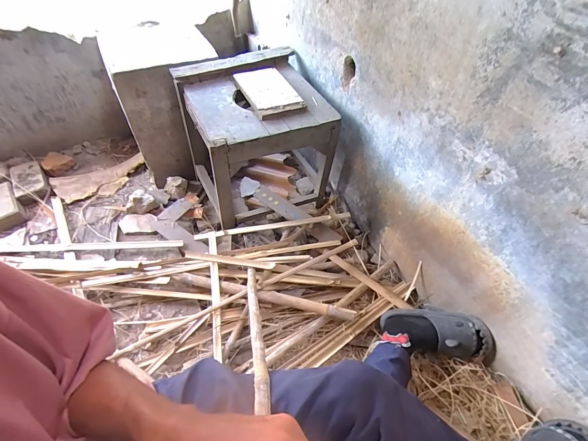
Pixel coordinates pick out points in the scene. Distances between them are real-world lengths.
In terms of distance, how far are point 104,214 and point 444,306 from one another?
125.0 cm

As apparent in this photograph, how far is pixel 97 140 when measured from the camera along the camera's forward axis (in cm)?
139.6

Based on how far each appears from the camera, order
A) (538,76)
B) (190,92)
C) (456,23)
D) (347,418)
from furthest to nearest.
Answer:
(190,92) → (456,23) → (538,76) → (347,418)

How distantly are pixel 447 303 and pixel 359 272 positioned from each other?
0.923 ft

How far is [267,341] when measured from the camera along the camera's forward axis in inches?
37.10

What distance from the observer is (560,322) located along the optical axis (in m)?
0.665

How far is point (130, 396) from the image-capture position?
0.315 metres

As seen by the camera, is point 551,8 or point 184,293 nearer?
point 551,8

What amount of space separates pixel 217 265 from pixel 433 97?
0.769m

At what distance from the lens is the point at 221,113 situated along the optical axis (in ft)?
3.191

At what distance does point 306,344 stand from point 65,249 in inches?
34.10

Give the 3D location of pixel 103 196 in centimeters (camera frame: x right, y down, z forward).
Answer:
(-77.1, -9.7, 126.9)

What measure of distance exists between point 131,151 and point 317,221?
2.993 ft

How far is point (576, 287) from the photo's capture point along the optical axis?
0.616 m

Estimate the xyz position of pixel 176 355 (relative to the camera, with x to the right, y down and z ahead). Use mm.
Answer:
(-332, 384, 890)

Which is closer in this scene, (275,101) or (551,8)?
(551,8)

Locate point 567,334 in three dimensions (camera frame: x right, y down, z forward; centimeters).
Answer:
(57.8, 24.0, 66.3)

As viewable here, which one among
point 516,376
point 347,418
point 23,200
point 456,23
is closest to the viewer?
point 347,418

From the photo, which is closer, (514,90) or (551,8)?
(551,8)

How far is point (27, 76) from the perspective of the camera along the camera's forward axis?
1184 mm

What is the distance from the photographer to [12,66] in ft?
3.771

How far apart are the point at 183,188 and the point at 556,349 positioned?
50.35 inches

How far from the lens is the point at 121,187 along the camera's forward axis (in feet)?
4.260
